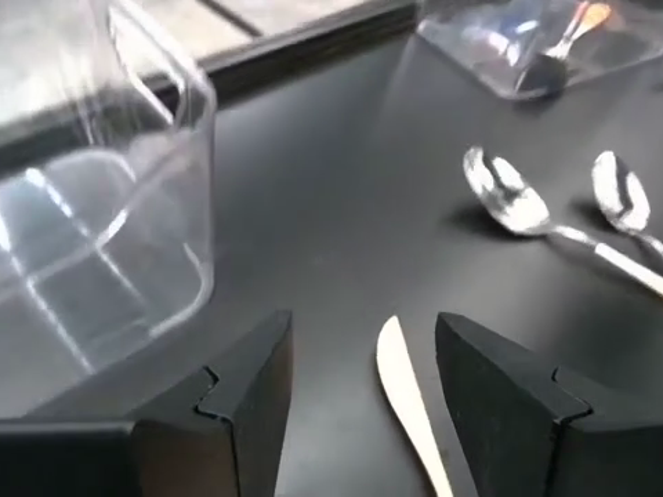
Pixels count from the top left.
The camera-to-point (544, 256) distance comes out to 0.265m.
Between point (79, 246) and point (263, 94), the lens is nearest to point (79, 246).
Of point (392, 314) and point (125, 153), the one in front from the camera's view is point (392, 314).
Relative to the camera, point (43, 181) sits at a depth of 0.260m.
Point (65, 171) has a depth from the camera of 0.267m.
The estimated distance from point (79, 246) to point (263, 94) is 0.177m.
